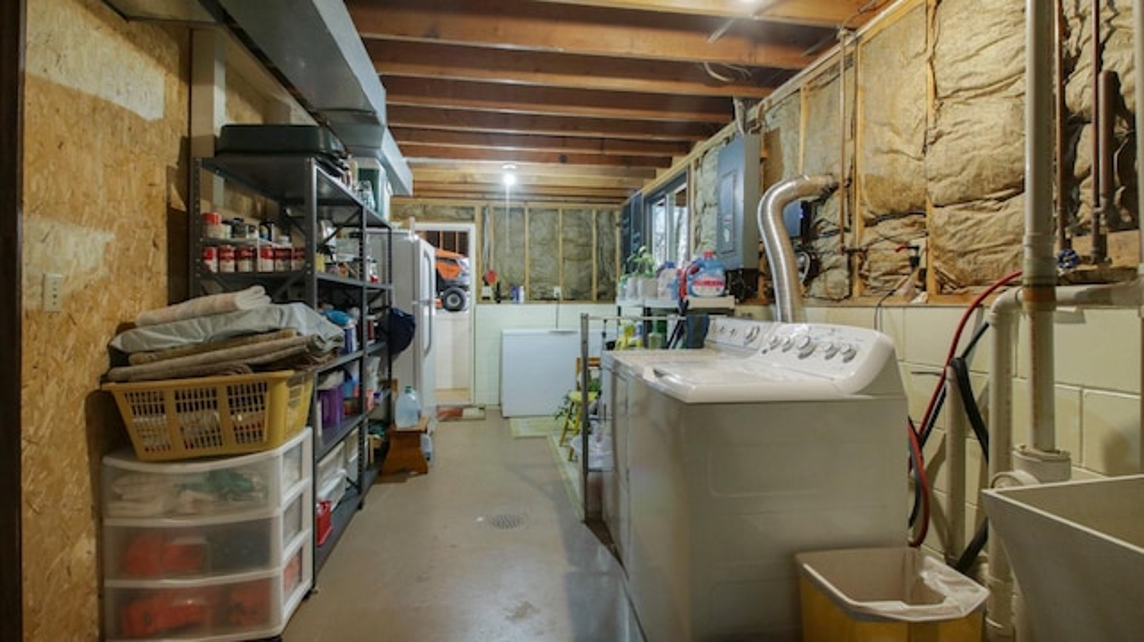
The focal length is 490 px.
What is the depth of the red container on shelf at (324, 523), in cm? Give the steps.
Endpoints: (324, 500), (324, 544)
Actual size ≈ 21.0 cm
Size in pixels = 544 − 500 = 44 px
Distance from the camera = focal length × actual size ÷ size in pixels = 490 × 21.0 ÷ 44 = 233.9 cm
